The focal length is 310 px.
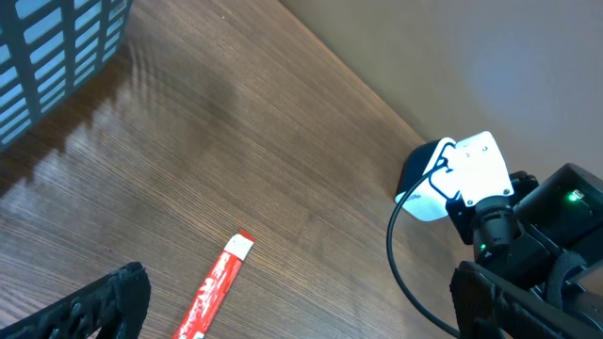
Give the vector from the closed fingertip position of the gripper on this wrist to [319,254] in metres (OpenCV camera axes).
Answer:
(0.025, 0.082, 0.324)

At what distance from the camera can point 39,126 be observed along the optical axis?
292mm

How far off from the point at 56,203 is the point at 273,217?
22.7cm

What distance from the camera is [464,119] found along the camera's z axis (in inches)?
21.60

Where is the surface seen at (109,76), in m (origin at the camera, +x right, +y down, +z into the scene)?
(-0.214, -0.104, 0.338)

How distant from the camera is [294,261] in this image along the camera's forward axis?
39.7cm

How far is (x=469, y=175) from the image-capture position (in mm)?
359

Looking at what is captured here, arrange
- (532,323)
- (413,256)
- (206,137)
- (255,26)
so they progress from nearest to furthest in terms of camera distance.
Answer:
(532,323), (206,137), (255,26), (413,256)

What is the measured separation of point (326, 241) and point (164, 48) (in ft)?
1.084

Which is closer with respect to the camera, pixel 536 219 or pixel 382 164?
pixel 536 219

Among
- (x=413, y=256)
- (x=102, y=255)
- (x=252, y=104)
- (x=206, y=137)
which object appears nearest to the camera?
(x=102, y=255)

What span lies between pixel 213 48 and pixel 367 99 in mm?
283

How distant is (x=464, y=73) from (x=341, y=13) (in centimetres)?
22.0

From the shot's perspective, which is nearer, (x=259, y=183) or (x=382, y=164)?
(x=259, y=183)

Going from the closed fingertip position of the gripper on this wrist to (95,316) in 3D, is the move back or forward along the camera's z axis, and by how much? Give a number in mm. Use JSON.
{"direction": "back", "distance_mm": 23}

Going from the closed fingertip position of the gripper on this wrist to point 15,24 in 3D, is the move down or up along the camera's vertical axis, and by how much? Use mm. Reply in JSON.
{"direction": "up", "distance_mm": 106}

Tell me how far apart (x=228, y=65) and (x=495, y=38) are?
37.6 centimetres

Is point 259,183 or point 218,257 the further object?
point 259,183

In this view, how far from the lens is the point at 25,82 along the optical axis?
195 millimetres

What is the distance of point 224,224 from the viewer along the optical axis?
1.187 feet

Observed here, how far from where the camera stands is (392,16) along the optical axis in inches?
18.17

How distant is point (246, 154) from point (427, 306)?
384 mm

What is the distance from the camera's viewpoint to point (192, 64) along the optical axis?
15.55 inches

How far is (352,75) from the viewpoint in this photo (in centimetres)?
55.4

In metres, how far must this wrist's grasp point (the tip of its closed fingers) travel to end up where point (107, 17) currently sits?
0.258

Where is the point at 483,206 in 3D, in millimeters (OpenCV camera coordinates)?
(204, 41, 341)

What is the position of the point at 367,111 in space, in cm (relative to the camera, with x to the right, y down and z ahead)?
(11.8, -10.6, 55.0)
